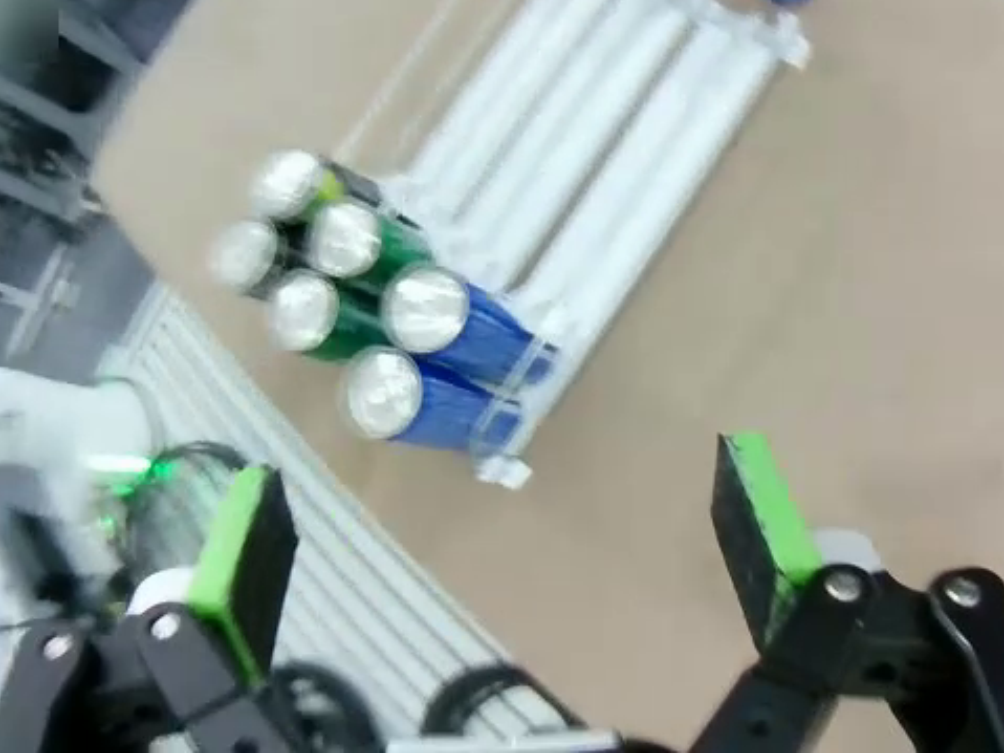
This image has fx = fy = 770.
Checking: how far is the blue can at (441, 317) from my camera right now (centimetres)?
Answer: 41.2 cm
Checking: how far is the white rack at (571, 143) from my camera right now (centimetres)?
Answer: 56.7 cm
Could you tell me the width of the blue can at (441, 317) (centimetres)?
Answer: 4.7 cm
